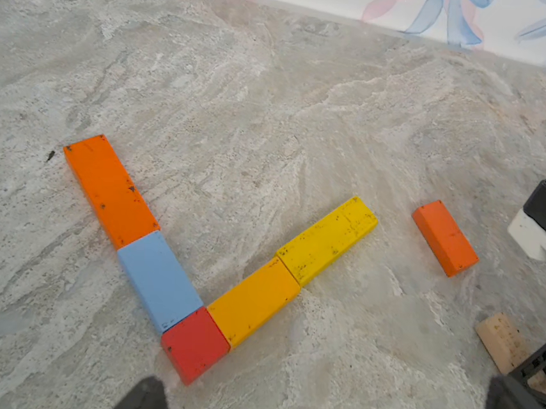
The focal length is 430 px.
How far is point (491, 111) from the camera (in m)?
0.532
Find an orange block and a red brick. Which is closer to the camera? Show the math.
Orange block: at (123, 211), depth ~ 29.5 cm
Red brick: at (195, 344), depth ~ 26.0 cm
Compare the depths: 26.0 < 29.5
Closer: red brick
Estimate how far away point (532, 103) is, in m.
0.572
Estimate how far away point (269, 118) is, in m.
0.408
